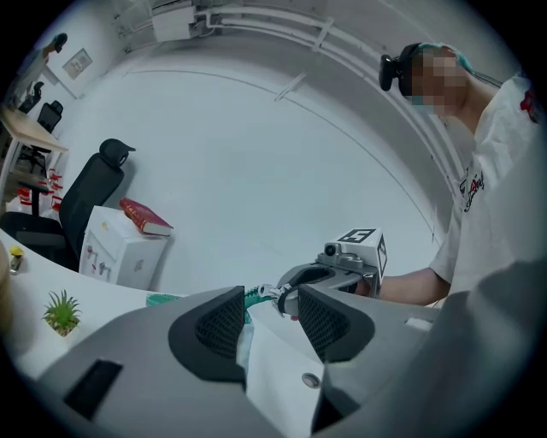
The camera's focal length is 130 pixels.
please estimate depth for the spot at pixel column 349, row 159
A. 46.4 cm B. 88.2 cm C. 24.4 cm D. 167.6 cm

B

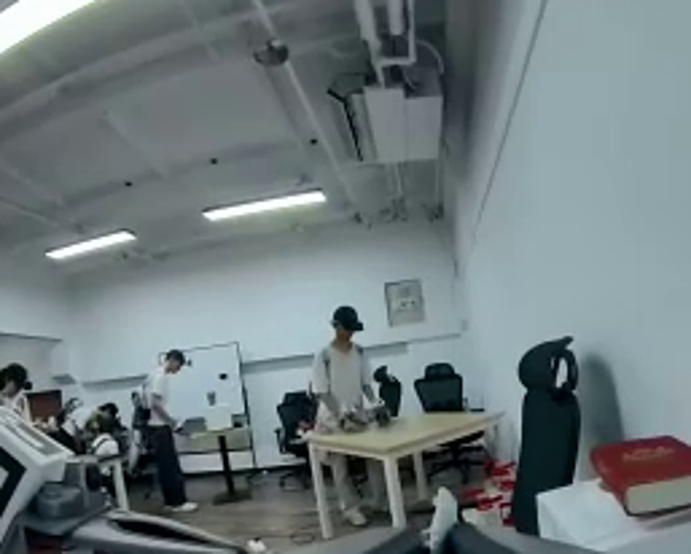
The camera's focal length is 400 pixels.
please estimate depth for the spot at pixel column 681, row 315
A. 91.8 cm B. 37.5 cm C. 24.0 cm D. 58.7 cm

D

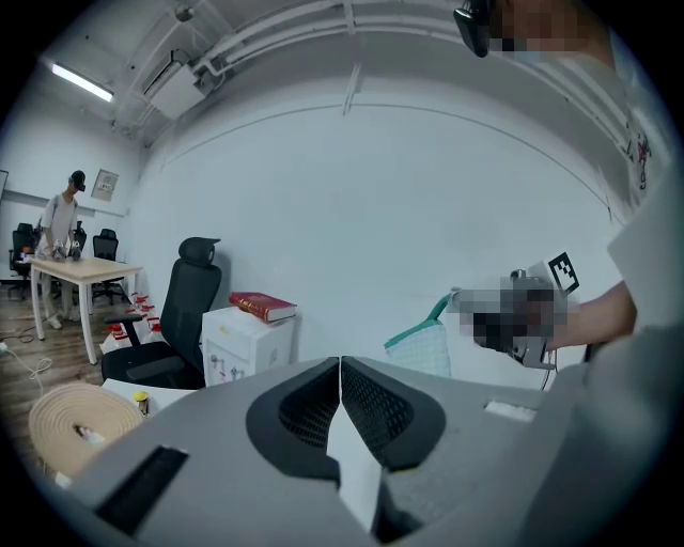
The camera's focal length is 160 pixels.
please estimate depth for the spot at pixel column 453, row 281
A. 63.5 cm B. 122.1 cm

A

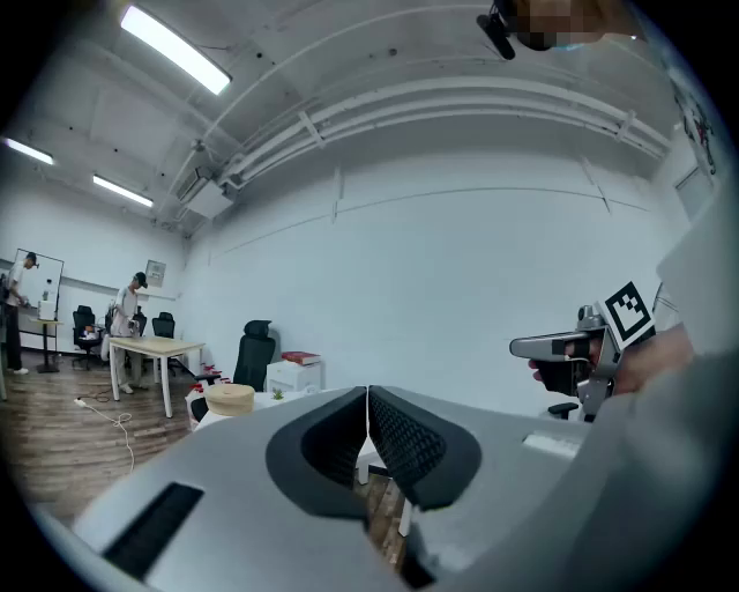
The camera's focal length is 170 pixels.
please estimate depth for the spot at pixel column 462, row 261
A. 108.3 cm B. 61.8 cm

A

